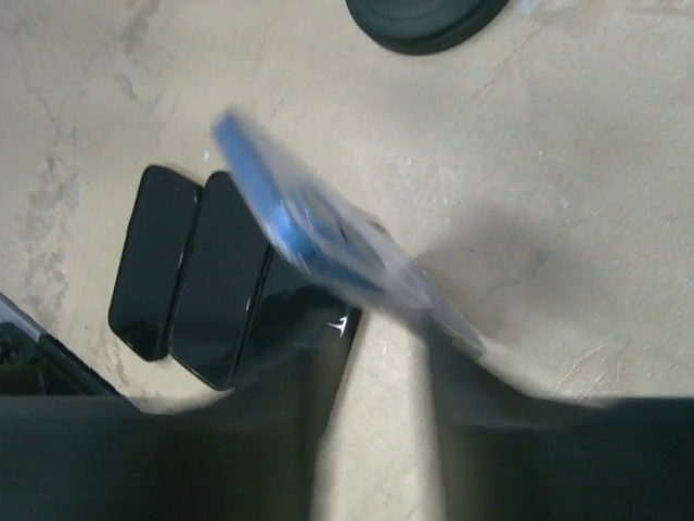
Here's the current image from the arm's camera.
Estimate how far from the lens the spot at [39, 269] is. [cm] 51.4
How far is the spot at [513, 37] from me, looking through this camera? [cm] 23.9
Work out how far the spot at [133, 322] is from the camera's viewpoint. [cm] 40.1
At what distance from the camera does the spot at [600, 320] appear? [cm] 21.5
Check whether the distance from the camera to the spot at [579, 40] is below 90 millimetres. No.
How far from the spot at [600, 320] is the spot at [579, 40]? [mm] 136
